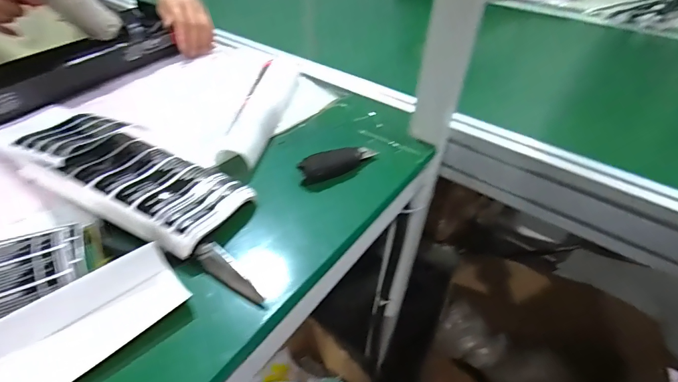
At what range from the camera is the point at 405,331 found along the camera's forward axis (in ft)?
3.480

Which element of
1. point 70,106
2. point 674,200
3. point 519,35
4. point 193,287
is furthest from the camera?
point 519,35

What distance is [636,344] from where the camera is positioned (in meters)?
0.765

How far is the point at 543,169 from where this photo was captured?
463 mm

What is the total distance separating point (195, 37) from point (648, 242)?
682 mm

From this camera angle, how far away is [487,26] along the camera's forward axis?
1.064 m

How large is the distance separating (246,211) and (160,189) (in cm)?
8.1

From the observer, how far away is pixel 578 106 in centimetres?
98.3

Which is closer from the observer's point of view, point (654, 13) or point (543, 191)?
point (543, 191)

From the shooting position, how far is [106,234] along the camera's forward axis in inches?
13.07

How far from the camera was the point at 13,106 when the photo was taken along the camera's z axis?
446 mm

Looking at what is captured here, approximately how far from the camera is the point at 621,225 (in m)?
0.440

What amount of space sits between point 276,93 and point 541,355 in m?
0.856

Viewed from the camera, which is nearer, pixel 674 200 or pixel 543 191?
pixel 674 200

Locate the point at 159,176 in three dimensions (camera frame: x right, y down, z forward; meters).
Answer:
(-0.174, -0.014, 0.363)

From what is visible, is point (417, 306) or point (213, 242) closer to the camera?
point (213, 242)

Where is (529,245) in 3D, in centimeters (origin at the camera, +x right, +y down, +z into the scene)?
(71.3, 20.6, 143.1)

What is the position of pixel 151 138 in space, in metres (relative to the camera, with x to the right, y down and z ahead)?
(-0.209, -0.059, 0.418)

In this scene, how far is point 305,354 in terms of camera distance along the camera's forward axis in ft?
3.387

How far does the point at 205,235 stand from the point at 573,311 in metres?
0.849

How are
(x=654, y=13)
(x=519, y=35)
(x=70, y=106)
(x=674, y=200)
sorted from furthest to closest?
(x=519, y=35) → (x=654, y=13) → (x=70, y=106) → (x=674, y=200)

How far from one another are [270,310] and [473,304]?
2.694ft

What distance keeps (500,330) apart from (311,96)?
0.774 meters
